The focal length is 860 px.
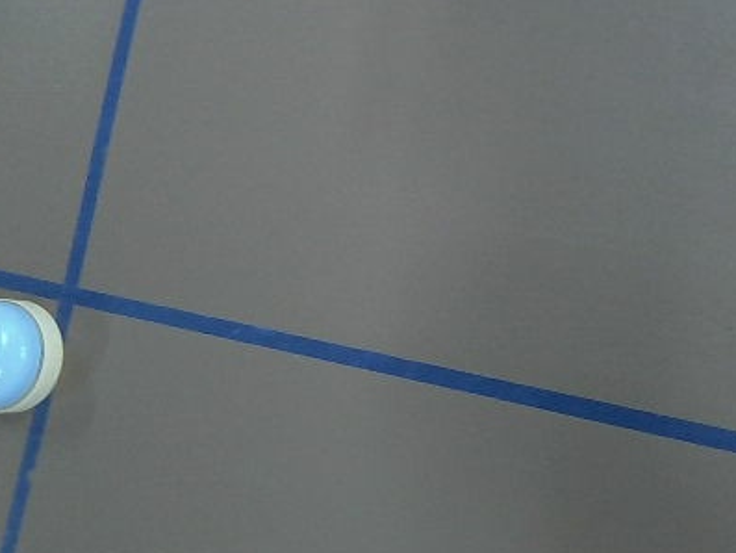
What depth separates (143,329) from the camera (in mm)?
495

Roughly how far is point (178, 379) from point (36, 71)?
21.2cm

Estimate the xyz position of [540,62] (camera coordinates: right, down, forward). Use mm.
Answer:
(90, -112, 437)

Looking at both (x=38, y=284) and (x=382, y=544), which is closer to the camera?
(x=382, y=544)

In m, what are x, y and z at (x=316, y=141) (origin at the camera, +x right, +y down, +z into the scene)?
(-0.028, -0.074, 0.473)

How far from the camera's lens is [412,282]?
17.65 inches

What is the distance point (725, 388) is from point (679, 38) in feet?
0.577

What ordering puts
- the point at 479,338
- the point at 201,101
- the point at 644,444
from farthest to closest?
the point at 201,101 → the point at 479,338 → the point at 644,444

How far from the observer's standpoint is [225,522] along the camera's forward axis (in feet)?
1.539

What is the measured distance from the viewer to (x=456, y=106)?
0.450m

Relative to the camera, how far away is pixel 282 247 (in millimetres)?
474

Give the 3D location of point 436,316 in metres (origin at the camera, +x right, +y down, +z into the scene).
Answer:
(0.036, 0.021, 0.442)

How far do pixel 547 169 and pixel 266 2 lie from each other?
19.1 centimetres

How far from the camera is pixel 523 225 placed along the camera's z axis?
1.419 feet

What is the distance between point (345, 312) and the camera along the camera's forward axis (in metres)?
0.458

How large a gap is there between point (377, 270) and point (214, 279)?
0.310 ft

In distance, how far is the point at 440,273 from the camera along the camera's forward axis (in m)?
0.444

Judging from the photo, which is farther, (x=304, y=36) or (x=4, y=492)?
(x=4, y=492)

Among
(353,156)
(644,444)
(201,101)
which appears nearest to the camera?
(644,444)

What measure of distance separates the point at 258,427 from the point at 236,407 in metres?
0.017

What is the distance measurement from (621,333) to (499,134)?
0.120 meters

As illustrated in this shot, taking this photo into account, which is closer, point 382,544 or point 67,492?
point 382,544

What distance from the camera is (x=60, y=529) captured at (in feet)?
1.640
